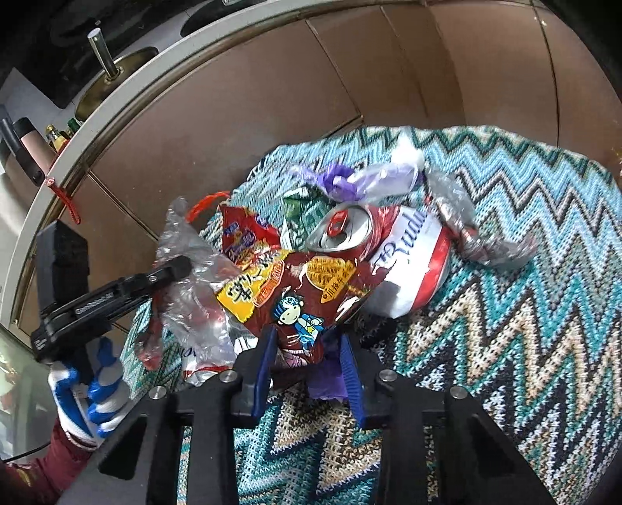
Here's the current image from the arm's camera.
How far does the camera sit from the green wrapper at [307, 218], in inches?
About 8.8 in from the camera.
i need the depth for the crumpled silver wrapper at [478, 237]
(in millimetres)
It's roughly 128 mm from the lens.
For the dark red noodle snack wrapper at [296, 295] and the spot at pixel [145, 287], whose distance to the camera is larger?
the spot at pixel [145, 287]
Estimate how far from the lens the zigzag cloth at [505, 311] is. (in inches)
Its depth is about 4.3 in.
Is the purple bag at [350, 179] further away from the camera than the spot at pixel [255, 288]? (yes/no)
yes
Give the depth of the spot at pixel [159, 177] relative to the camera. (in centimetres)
37.5 cm from the camera.
